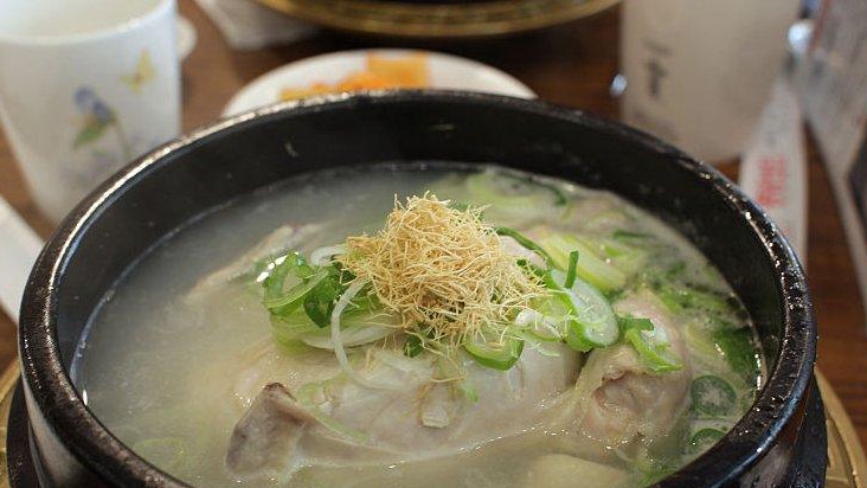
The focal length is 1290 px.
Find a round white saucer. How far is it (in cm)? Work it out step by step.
Position in the image: (355, 62)
Endpoints: (225, 104), (526, 85)
Apparent size = sqrt((526 - 225)^2 + (104 - 85)^2) = 302 px
Physical size: about 11.9 cm
Distance = focal length * physical size / apparent size = 1290 * 11.9 / 302 = 50.8 cm
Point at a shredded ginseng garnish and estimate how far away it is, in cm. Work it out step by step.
Position in the image: (442, 271)
Endpoints: (349, 238), (527, 305)
Apparent size = sqrt((527 - 349)^2 + (305 - 238)^2) = 190 px
Physical size: about 4.5 cm
Distance = focal length * physical size / apparent size = 1290 * 4.5 / 190 = 30.6 cm
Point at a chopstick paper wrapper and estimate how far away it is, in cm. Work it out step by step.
Position in the image: (778, 165)
Endpoints: (778, 77), (804, 264)
Apparent size = sqrt((804 - 778)^2 + (264 - 77)^2) = 189 px
Physical size: about 7.2 cm
Distance = focal length * physical size / apparent size = 1290 * 7.2 / 189 = 49.1 cm
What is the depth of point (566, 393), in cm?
31.6
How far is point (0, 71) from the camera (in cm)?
41.9
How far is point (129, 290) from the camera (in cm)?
34.9
